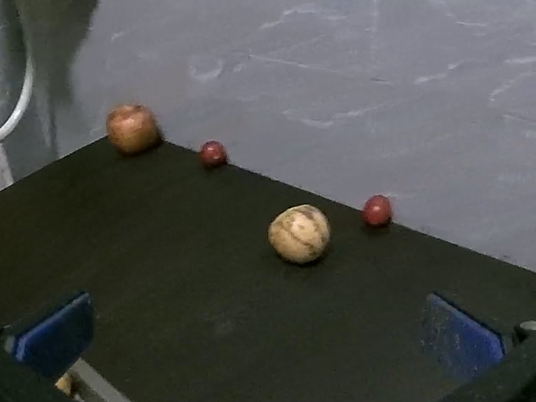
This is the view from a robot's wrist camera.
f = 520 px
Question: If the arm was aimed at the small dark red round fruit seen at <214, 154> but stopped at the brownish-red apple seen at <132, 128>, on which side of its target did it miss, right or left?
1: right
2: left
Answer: 2

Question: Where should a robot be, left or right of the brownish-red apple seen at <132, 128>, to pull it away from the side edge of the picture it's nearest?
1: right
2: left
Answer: 1

